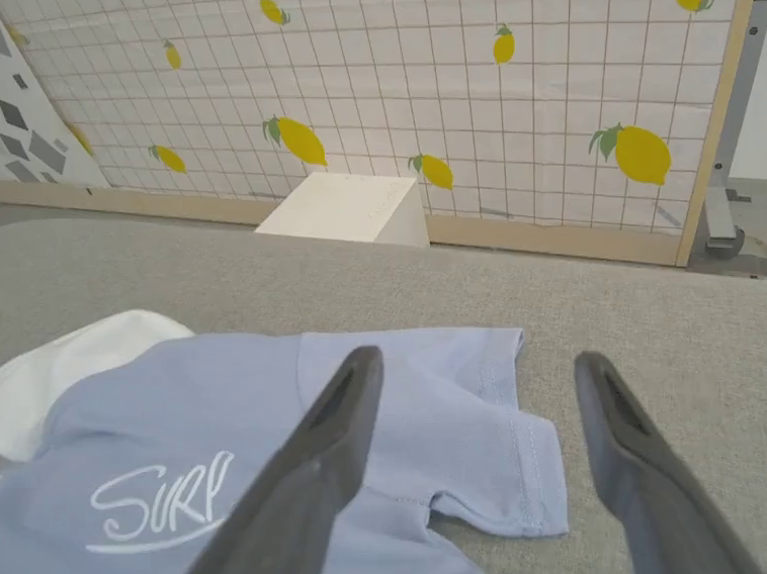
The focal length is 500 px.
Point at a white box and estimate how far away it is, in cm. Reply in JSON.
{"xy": [357, 208], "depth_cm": 84.4}
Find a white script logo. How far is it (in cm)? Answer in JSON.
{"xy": [159, 513], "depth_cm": 19.9}
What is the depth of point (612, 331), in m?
0.287
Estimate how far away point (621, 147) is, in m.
0.745
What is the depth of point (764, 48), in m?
0.755
